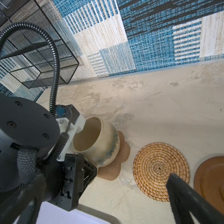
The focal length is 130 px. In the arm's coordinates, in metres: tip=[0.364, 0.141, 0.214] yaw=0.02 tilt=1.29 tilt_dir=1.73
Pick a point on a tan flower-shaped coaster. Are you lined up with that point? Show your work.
Tan flower-shaped coaster: pixel (115, 168)
Spot straight below the gripper: (153, 218)
Offset right in the picture ≈ -0.061 m
Offset up in the picture ≈ 0.089 m
Picture right, in the arm's axes = (cos(yaw), sin(yaw)) = (cos(0.02), sin(0.02)) = (1.000, 0.020)
Picture up, in the arm's axes = (-sin(yaw), cos(yaw)) = (-0.020, 1.000)
Move = offset right × picture right + offset up × picture up = -0.061 × (1.000, 0.020) + 0.089 × (-0.020, 1.000) = (-0.063, 0.088) m
Goal = tip + move = (0.364, 0.141) + (-0.063, 0.088) = (0.301, 0.229) m
Distance to move = √((-0.063)² + 0.088²) = 0.108 m
Lined up (within 0.02 m)? 0.108 ≥ 0.02, so no
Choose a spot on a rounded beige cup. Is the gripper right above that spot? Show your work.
Rounded beige cup: pixel (99, 143)
Spot straight below the gripper: (153, 218)
Offset right in the picture ≈ -0.054 m
Offset up in the picture ≈ 0.097 m
Picture right, in the arm's axes = (cos(yaw), sin(yaw)) = (cos(0.02), sin(0.02)) = (1.000, 0.020)
Picture up, in the arm's axes = (-sin(yaw), cos(yaw)) = (-0.020, 1.000)
Move = offset right × picture right + offset up × picture up = -0.054 × (1.000, 0.020) + 0.097 × (-0.020, 1.000) = (-0.056, 0.096) m
Goal = tip + move = (0.364, 0.141) + (-0.056, 0.096) = (0.308, 0.237) m
Distance to move = √((-0.056)² + 0.096²) = 0.111 m
Lined up (within 0.02 m)? 0.111 ≥ 0.02, so no
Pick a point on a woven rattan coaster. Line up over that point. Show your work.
Woven rattan coaster: pixel (160, 170)
Spot straight below the gripper: (153, 218)
Offset right in the picture ≈ 0.034 m
Offset up in the picture ≈ 0.069 m
Picture right, in the arm's axes = (cos(yaw), sin(yaw)) = (cos(0.02), sin(0.02)) = (1.000, 0.020)
Picture up, in the arm's axes = (-sin(yaw), cos(yaw)) = (-0.020, 1.000)
Move = offset right × picture right + offset up × picture up = 0.034 × (1.000, 0.020) + 0.069 × (-0.020, 1.000) = (0.033, 0.070) m
Goal = tip + move = (0.364, 0.141) + (0.033, 0.070) = (0.397, 0.211) m
Distance to move = √(0.033² + 0.070²) = 0.077 m
Lined up already (within 0.02 m)? 0.077 ≥ 0.02, so no
